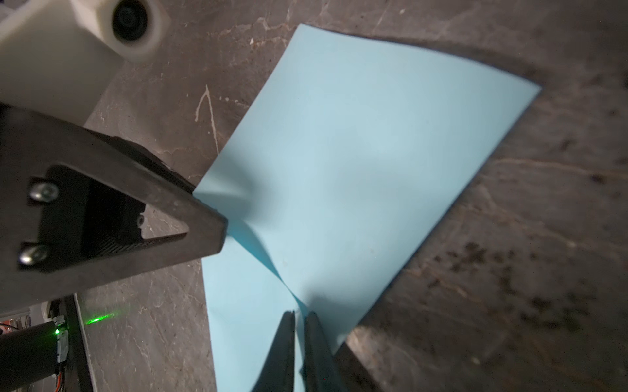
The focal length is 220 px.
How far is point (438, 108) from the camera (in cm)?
7.3
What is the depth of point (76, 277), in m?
0.082
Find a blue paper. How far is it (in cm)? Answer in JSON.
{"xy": [374, 124], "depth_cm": 8.4}
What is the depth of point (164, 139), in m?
0.186
